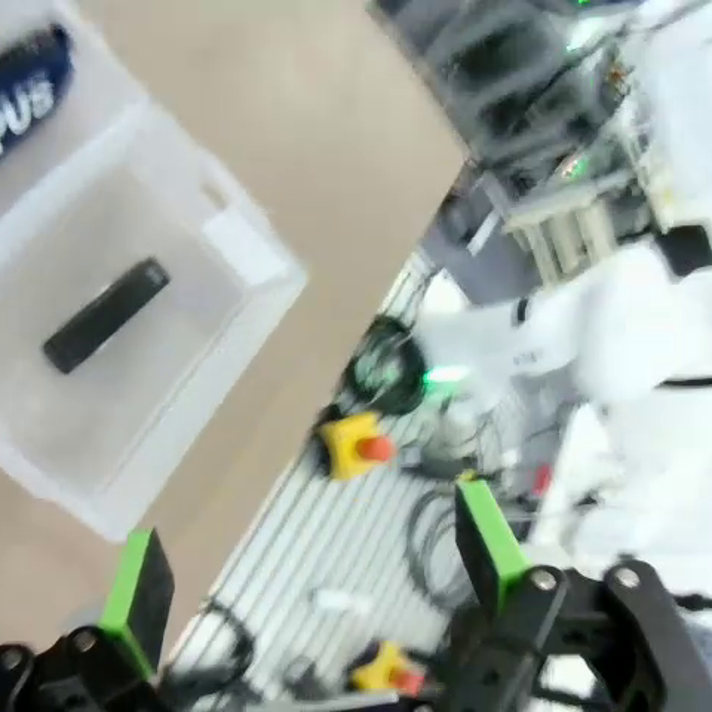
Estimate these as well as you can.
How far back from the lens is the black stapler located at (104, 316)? The distance between the lens and the black stapler located at (104, 316) is 408 millimeters.
